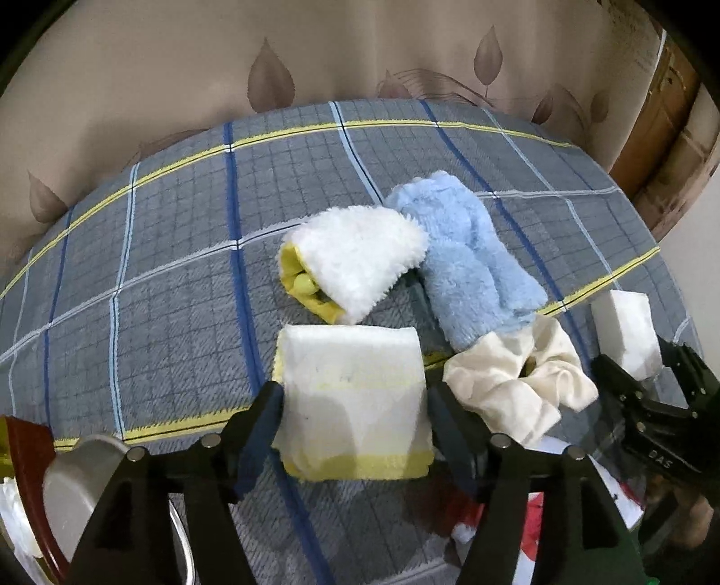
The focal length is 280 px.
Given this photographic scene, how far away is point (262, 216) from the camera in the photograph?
175 millimetres

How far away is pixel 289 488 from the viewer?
108mm

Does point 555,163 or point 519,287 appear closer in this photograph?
point 519,287

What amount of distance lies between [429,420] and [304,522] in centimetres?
7.7

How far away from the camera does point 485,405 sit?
94 mm

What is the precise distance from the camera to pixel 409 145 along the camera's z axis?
21.8 centimetres

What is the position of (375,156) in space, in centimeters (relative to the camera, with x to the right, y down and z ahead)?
(1.7, -13.0, 20.8)

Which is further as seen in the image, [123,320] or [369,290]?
[123,320]

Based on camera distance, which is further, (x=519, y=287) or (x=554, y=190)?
(x=554, y=190)

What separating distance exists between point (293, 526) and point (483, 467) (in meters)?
0.10

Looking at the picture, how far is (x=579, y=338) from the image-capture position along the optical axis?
148 millimetres

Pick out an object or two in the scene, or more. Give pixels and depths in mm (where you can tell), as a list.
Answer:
- block (626, 333)
- checked blanket (171, 279): 152 mm
- cream scrunchie (513, 387): 94 mm
- light blue fluffy cloth (468, 266): 128 mm

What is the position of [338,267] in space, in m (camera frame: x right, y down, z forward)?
(-0.007, -0.017, 0.107)

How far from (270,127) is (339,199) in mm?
112

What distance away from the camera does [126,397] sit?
118mm

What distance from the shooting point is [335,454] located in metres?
0.10

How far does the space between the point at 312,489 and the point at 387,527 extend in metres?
0.04

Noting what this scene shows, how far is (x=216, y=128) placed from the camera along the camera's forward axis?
0.20 meters
